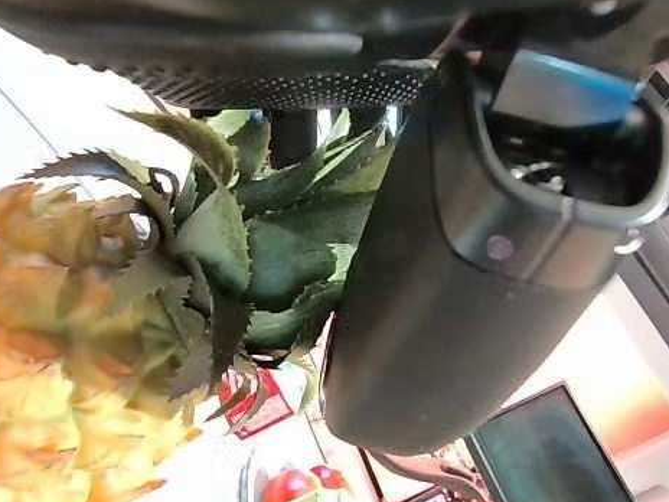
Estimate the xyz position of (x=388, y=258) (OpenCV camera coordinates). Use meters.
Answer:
(0.008, 0.001, 0.065)

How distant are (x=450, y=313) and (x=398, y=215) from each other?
0.051 ft

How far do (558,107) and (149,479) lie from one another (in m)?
0.101

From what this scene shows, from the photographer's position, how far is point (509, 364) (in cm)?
6.7

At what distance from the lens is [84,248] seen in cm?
8.0

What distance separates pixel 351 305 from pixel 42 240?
0.057 m

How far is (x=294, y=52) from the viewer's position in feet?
0.186

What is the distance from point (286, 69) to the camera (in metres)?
0.062

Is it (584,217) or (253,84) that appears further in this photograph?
(253,84)

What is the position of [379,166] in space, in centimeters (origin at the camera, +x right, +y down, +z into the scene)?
(1.0, -1.9, 9.7)

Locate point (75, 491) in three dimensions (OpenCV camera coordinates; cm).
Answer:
(-4.7, 4.4, 7.9)

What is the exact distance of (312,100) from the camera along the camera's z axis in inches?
3.18

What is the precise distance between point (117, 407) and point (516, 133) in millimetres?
80

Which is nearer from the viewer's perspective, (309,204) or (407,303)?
(407,303)

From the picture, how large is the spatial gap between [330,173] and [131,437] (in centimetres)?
6.7

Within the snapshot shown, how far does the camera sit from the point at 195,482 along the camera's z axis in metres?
0.351

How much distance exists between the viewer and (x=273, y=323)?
93 millimetres

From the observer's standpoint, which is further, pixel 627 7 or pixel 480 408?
pixel 480 408

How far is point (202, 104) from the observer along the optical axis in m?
0.084

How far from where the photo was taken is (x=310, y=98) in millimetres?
80

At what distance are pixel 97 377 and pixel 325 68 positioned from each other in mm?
65
